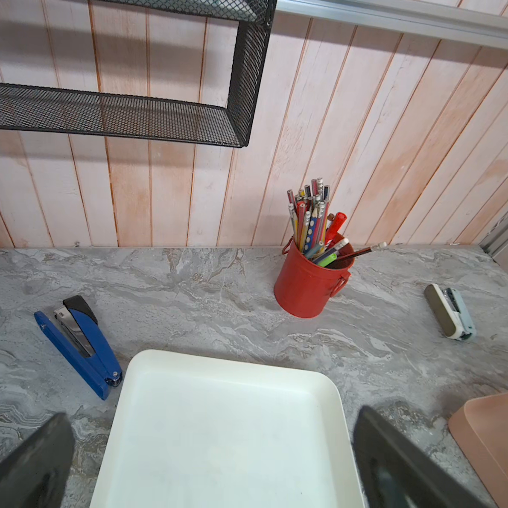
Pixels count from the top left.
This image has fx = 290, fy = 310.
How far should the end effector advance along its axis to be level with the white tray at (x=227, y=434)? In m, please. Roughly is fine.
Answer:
Something like 0.16 m.
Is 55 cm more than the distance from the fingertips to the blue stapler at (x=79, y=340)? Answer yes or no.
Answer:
Yes.
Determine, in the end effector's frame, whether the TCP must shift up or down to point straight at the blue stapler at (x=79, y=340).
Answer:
Move the gripper down.
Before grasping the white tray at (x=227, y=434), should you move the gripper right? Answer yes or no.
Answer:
Yes.
